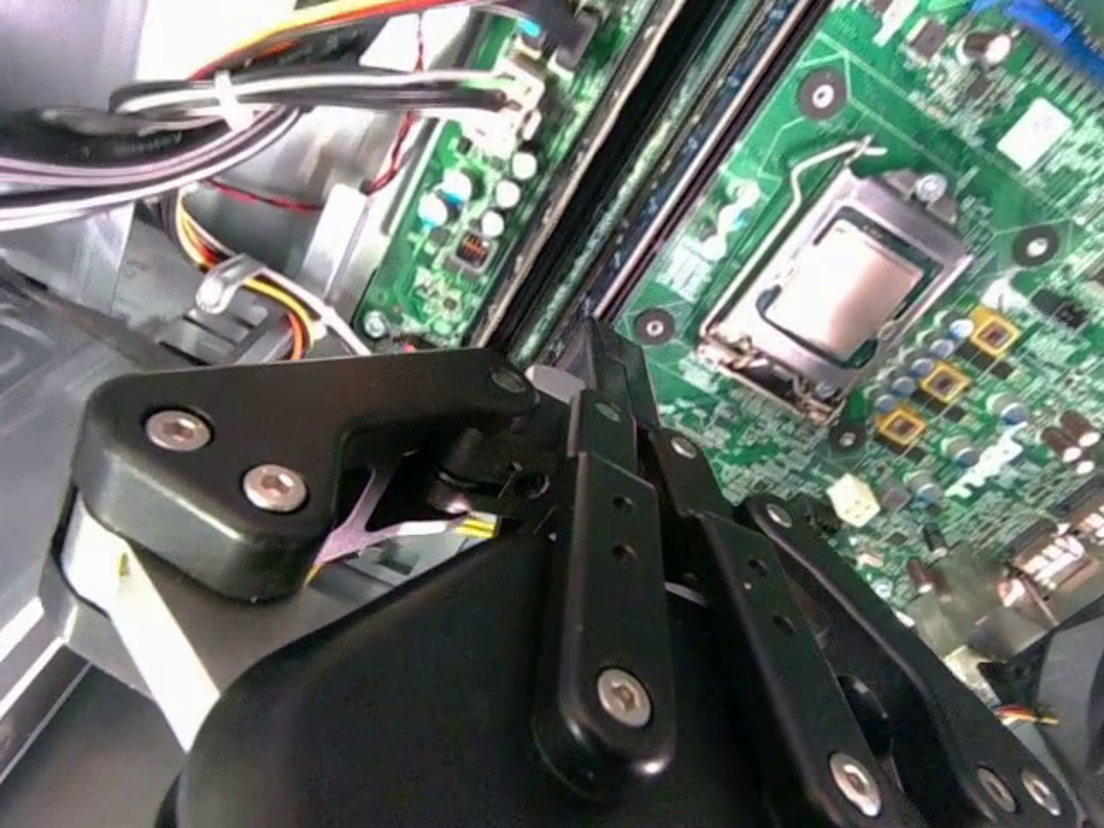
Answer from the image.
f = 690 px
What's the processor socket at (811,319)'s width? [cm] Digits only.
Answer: 6.7
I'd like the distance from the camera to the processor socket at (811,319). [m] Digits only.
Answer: 0.197
